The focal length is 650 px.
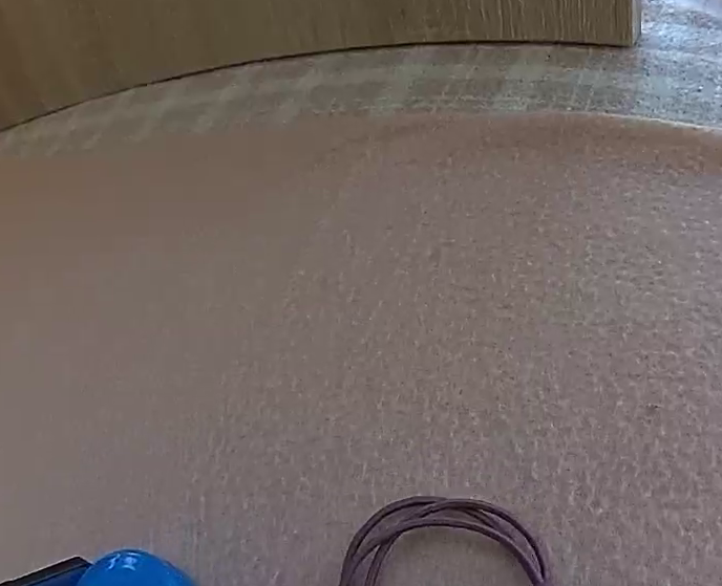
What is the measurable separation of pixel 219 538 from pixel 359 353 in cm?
6.0

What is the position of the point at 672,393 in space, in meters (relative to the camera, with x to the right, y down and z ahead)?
(0.069, 0.021, 0.130)

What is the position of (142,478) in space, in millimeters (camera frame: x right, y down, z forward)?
(-66, 49, 178)

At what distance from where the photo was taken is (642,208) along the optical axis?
166mm

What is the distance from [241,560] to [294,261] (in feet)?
0.303

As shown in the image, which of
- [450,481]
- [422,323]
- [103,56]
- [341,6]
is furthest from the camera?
[103,56]

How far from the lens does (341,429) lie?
0.159 metres

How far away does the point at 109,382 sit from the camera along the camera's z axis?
8.25 inches

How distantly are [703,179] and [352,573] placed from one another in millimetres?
140

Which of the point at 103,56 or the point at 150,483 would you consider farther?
the point at 103,56

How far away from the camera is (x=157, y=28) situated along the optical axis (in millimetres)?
322

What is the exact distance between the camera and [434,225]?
7.48 inches

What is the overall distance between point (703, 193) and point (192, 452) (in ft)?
0.521

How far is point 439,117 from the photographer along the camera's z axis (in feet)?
0.714

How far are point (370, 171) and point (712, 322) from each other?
120 millimetres

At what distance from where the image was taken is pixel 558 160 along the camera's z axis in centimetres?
18.8

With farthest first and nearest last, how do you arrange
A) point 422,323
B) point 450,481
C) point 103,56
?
point 103,56 > point 422,323 > point 450,481

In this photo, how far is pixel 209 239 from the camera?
23.1cm

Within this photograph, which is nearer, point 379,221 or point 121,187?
point 379,221

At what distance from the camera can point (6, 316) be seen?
0.274 m

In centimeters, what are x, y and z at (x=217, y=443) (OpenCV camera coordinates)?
(-4.1, 3.9, 17.3)

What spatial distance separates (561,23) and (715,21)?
61 mm

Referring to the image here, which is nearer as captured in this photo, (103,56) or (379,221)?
(379,221)
